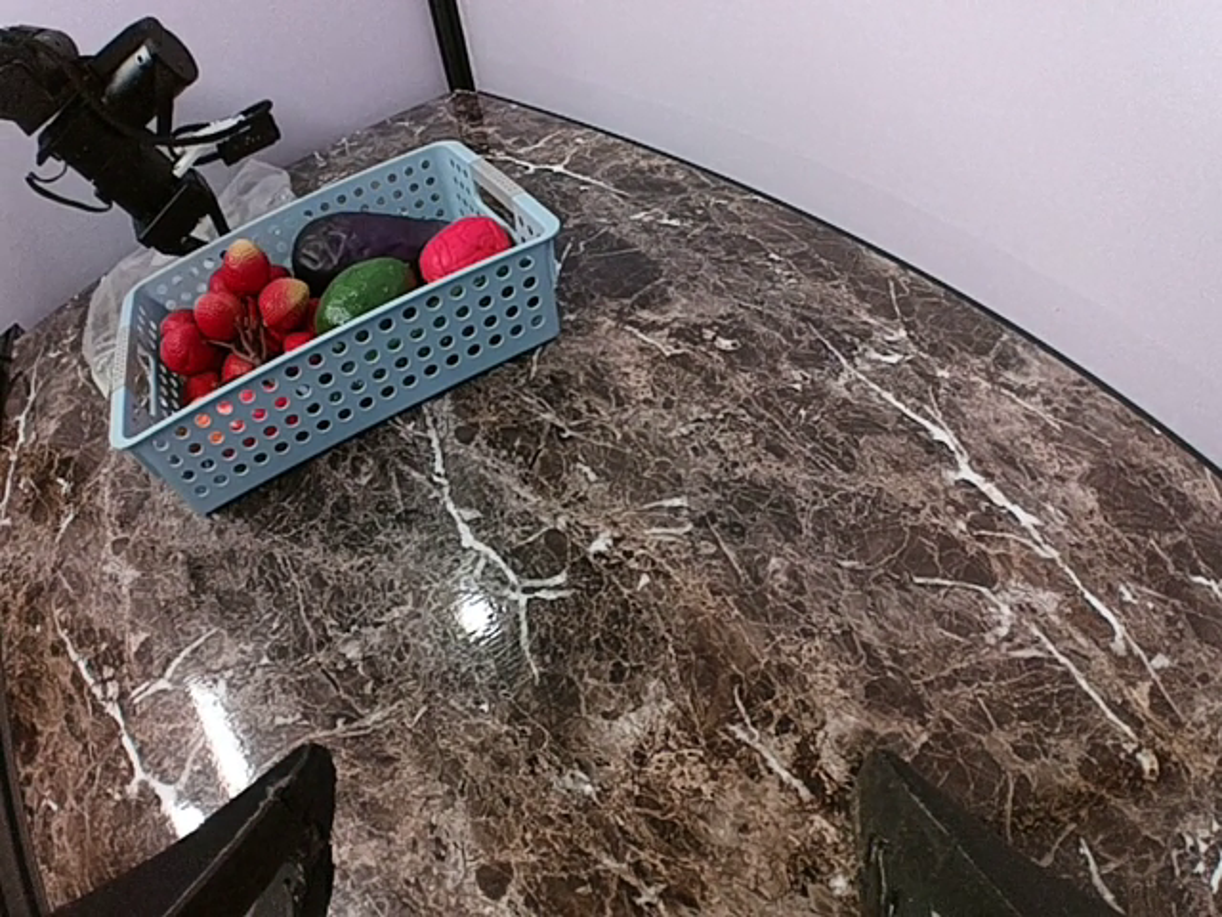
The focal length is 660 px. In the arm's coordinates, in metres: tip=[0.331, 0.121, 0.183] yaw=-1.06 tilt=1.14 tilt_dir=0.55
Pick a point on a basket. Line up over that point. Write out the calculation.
Basket: pixel (482, 316)
Spot straight below the gripper: (637, 868)
Gap right in the image ≈ -0.080 m
Gap up in the image ≈ 0.291 m
Image right, in the arm's axes = (cos(yaw), sin(yaw)) = (cos(-1.06), sin(-1.06)) = (0.489, -0.872)
Image up, in the arm's axes = (-sin(yaw), cos(yaw)) = (0.872, 0.489)
Move = gap right · image right + gap up · image up = -0.080 · (0.489, -0.872) + 0.291 · (0.872, 0.489) = (0.215, 0.212) m
Goal = tip + move = (0.331, 0.121) + (0.215, 0.212) = (0.546, 0.333) m
Distance to move = √(0.215² + 0.212²) = 0.302 m
Lined up before moving (within 0.02 m)? 0.302 ≥ 0.02, so no
